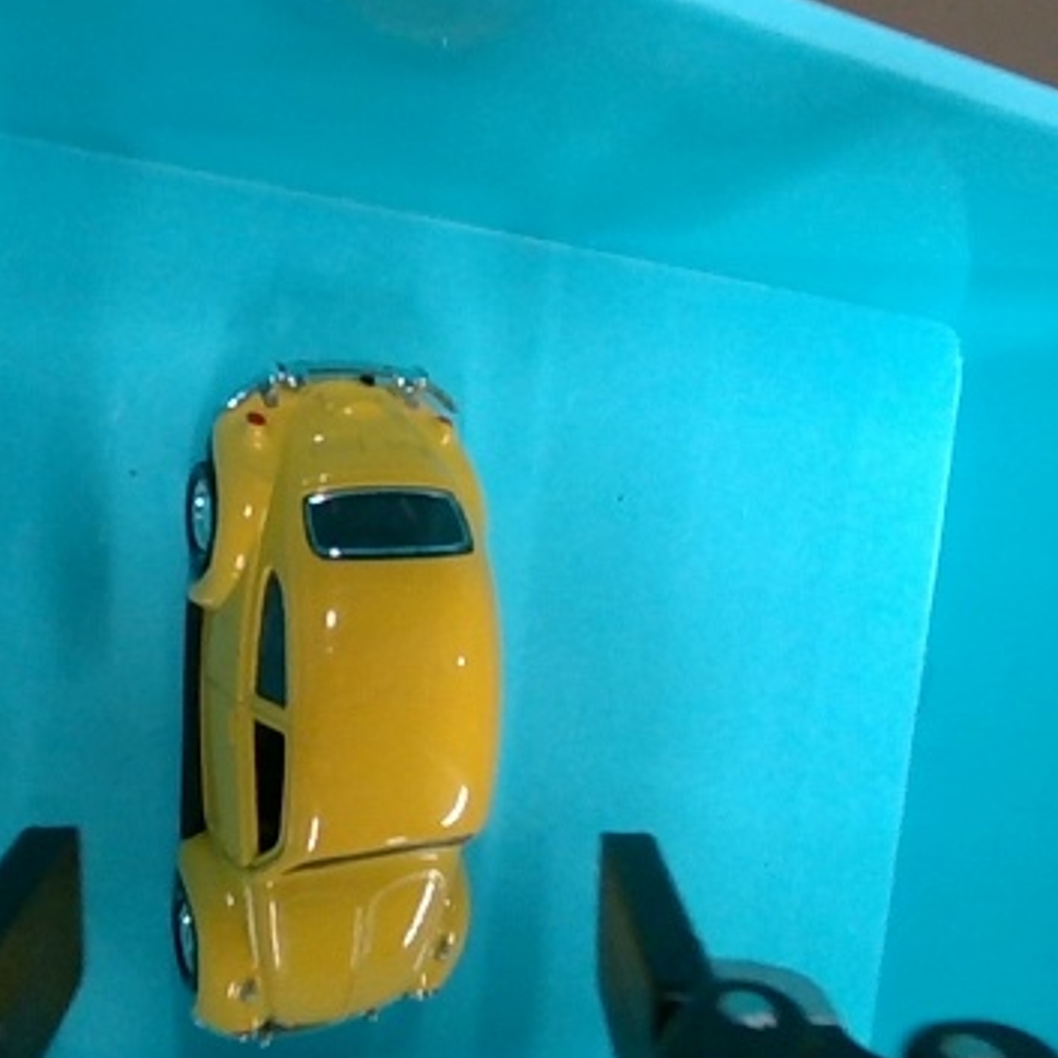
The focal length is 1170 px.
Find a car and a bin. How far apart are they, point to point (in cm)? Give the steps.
Car: at (343, 714), depth: about 16.6 cm
Bin: at (343, 40), depth: about 12.8 cm
Offset across the image: about 8.3 cm
Depth offset = 16.6 - 12.8 = 3.8 cm
Straight-line distance = sqrt(offset across the image^2 + depth offset^2) = sqrt(8.3^2 + 3.8^2) = 9.1 cm
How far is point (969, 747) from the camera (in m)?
0.26
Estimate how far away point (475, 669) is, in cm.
17.5
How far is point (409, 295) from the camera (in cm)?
20.3
